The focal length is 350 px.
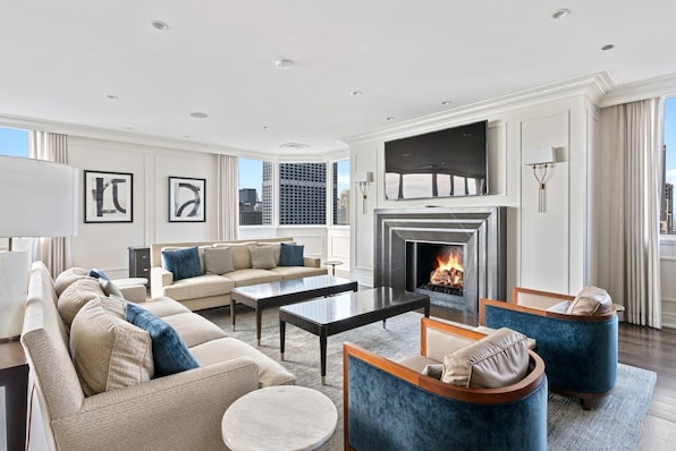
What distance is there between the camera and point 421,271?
5225mm

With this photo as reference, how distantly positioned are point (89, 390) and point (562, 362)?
2.57 metres

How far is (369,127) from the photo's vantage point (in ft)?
17.8

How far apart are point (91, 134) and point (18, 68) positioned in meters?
2.37

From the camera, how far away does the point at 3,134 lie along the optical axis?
5087 millimetres

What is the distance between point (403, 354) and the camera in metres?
3.09

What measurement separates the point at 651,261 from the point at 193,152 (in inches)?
274

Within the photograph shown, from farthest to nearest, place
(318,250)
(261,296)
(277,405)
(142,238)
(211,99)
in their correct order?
(318,250) > (142,238) > (211,99) > (261,296) > (277,405)

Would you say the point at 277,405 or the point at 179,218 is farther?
the point at 179,218

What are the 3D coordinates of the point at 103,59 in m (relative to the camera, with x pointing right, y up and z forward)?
(-2.01, 1.43, 3.03)

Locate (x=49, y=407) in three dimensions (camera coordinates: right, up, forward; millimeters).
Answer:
(-947, -597, 1179)

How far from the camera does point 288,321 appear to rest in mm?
2946

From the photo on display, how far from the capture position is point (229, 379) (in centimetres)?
155

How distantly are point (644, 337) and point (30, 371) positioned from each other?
15.6 ft

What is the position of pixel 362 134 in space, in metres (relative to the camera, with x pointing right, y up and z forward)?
(0.40, 1.50, 5.78)

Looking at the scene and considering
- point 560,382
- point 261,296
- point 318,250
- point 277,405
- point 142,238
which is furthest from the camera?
point 318,250

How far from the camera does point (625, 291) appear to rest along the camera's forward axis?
3885 millimetres

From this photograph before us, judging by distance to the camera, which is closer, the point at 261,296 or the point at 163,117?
the point at 261,296

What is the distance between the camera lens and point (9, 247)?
1.69 m

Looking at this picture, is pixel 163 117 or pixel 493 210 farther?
pixel 163 117

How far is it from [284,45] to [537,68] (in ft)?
7.59

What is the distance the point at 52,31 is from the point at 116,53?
16.7 inches

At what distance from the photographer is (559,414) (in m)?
2.18
